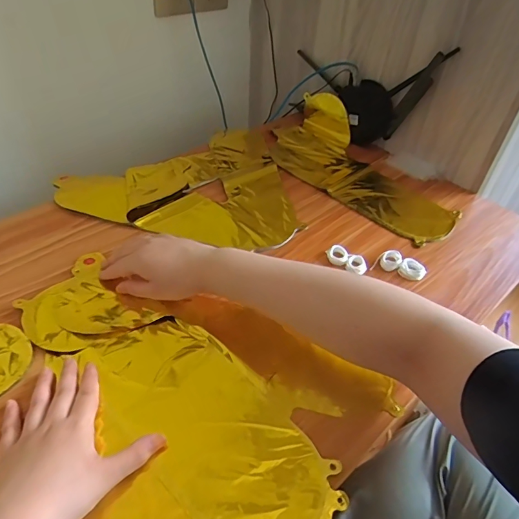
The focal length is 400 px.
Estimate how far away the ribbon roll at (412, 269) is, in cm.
54.8
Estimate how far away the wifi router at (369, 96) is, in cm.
74.8
